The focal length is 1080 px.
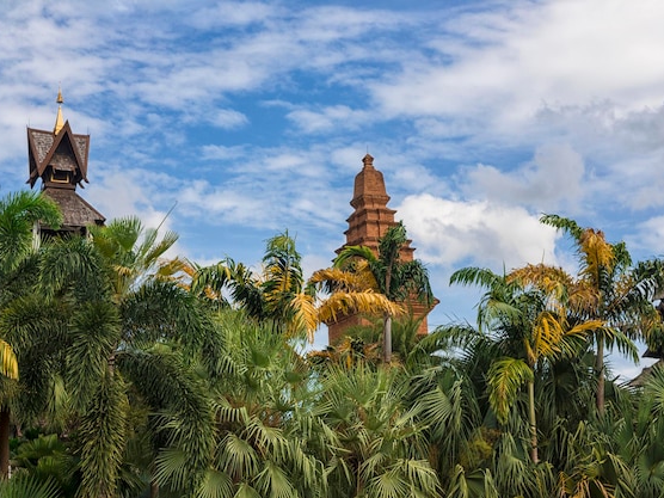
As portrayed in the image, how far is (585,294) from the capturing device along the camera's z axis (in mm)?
22231

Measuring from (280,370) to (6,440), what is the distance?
5105 mm

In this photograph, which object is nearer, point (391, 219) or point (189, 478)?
point (189, 478)

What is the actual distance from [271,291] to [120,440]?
26.5 ft

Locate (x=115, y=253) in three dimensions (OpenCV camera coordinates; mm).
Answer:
(-3633, 80, 18070)

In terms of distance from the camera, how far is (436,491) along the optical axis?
20.6m

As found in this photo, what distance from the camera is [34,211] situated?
18.0 metres

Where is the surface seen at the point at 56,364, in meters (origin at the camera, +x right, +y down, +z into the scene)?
(-4.62, 1.95, 18.09)

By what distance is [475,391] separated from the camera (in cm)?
2203

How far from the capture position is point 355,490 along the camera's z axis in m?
20.4

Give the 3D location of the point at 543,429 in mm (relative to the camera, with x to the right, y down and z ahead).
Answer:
(4233, 3602, 21626)

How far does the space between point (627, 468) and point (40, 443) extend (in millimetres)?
11482

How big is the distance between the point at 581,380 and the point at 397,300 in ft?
19.4

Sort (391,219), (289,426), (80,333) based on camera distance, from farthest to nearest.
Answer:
(391,219), (289,426), (80,333)

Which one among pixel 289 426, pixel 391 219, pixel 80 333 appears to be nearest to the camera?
pixel 80 333

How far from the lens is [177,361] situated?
18456mm

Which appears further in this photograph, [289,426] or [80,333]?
[289,426]

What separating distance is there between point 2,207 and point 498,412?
31.5ft

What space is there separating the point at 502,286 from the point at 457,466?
3992 millimetres

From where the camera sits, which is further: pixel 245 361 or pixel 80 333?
pixel 245 361

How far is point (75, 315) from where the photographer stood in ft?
55.8

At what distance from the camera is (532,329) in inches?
843

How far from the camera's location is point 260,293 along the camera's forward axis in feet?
80.9
